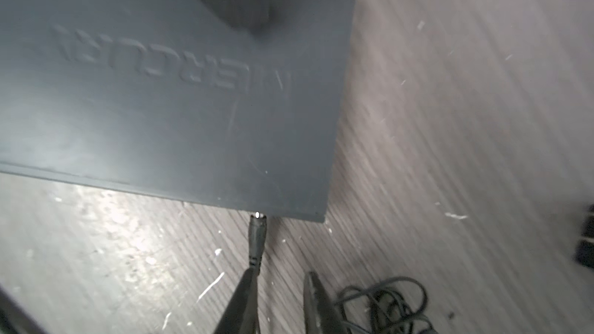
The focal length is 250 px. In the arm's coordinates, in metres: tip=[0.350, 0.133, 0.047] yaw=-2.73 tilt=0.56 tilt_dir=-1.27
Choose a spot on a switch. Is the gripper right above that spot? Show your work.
Switch: at (133, 117)
Going straight down, the gripper lands at: (274, 250)
Gap right in the picture: about -0.062 m
Gap up in the picture: about 0.061 m
Picture right, in the arm's axes = (cos(yaw), sin(yaw)) = (cos(-2.73), sin(-2.73)) = (-0.916, -0.400)
Picture up, in the arm's axes = (-sin(yaw), cos(yaw)) = (0.400, -0.916)
Move = gap right * picture right + gap up * picture up = -0.062 * (-0.916, -0.400) + 0.061 * (0.400, -0.916) = (0.081, -0.031) m
Goal = tip + move = (0.350, 0.133) + (0.081, -0.031) = (0.431, 0.102) m
Length of the move = sqrt(0.081^2 + (-0.031)^2) = 0.087 m
Lined up (within 0.02 m)? 0.087 >= 0.02, so no
